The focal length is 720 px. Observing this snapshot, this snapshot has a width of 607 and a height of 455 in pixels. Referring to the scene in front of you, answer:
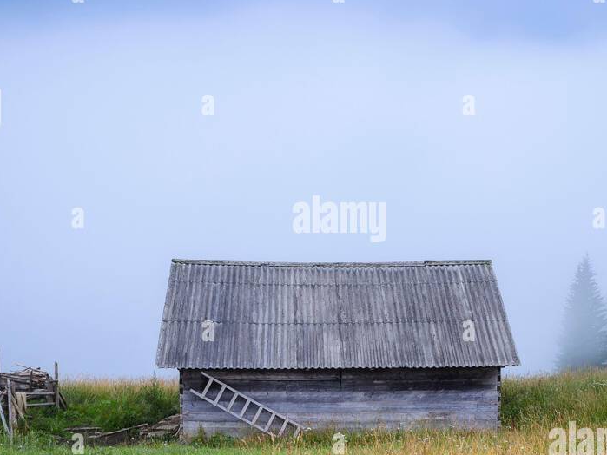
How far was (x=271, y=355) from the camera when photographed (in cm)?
2298

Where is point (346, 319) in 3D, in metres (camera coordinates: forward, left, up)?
(24.37, -1.50, -3.19)

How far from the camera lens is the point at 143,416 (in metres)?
26.0

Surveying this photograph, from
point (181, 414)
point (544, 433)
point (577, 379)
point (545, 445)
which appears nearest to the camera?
point (545, 445)

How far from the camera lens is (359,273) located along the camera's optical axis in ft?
87.7

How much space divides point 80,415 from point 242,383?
6849mm

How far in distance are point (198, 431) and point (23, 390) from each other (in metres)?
8.12

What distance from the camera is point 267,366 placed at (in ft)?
74.0

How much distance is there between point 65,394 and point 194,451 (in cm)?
1156

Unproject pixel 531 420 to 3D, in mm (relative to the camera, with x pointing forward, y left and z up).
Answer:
(21558, -7066, -5984)

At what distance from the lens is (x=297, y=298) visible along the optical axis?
25438mm

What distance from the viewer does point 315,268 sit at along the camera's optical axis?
88.2 feet

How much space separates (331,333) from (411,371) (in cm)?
296

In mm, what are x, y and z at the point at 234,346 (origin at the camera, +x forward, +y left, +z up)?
(23239, 2217, -3898)

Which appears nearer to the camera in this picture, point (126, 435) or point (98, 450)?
point (98, 450)

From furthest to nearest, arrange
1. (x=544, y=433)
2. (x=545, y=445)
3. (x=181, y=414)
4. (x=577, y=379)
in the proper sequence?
(x=577, y=379)
(x=181, y=414)
(x=544, y=433)
(x=545, y=445)

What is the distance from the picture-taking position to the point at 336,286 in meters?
26.1

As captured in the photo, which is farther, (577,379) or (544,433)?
(577,379)

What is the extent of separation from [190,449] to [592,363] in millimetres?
48966

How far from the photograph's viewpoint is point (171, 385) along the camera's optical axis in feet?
95.6

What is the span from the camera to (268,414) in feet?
73.8

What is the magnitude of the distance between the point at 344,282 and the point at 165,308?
6496mm

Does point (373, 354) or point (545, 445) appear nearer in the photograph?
point (545, 445)
